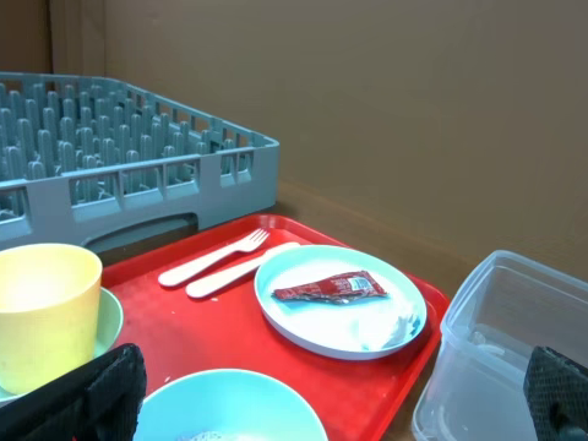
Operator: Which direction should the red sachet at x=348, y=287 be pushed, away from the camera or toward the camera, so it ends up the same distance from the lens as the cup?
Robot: Toward the camera.
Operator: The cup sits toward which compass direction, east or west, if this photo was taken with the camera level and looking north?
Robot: West.
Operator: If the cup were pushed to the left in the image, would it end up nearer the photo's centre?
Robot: No.
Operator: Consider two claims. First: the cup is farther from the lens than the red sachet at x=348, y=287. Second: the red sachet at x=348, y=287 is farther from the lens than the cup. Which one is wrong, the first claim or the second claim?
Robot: The first claim.
